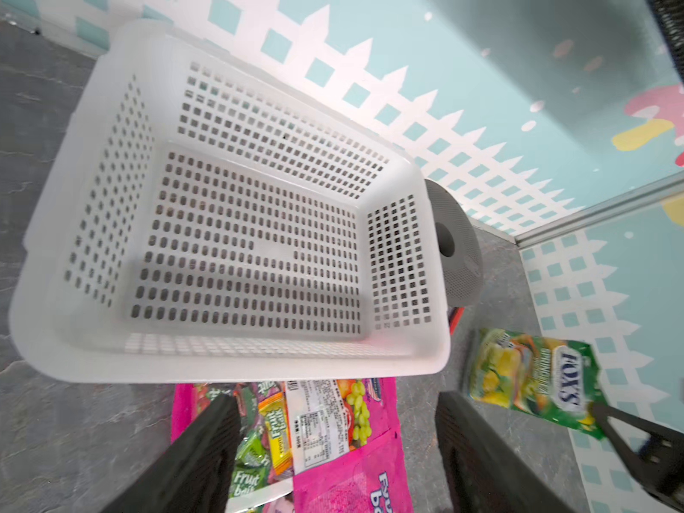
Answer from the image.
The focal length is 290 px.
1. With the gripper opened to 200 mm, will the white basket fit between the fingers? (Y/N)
N
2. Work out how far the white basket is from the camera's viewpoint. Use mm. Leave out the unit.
332
